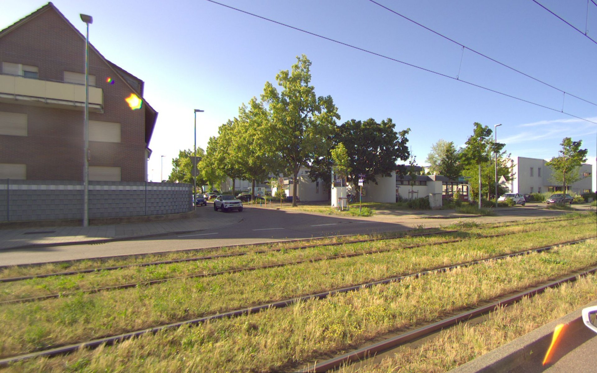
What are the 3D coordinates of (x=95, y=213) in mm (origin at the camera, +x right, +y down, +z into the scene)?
(-9279, 1089, 13862)

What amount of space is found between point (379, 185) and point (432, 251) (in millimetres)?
30943

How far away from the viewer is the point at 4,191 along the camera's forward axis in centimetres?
1221

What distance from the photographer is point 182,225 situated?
14.4 metres

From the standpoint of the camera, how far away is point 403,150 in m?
34.5

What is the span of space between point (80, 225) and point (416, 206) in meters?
23.2

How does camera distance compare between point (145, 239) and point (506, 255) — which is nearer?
point (506, 255)

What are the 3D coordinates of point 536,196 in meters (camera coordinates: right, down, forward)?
(37.42, 1.19, 48.54)

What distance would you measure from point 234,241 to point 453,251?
6212 millimetres

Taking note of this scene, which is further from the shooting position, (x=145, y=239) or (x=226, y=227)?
(x=226, y=227)

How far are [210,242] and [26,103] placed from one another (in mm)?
16137

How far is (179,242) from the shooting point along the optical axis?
31.7 ft

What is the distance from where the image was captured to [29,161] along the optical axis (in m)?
17.4

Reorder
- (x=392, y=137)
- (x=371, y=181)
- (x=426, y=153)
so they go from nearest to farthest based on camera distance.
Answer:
(x=392, y=137) < (x=371, y=181) < (x=426, y=153)

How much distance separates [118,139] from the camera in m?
19.6

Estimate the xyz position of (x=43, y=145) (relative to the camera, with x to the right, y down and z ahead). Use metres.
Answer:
(-14.88, -2.43, 17.68)

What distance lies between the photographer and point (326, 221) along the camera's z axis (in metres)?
15.8

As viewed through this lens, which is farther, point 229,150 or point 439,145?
point 439,145

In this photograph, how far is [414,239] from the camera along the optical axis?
30.1 feet

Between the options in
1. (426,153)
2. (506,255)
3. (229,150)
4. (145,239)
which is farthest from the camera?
(426,153)

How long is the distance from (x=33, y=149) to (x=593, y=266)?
24.1 meters

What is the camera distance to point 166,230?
12.4 meters

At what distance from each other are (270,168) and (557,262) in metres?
33.5
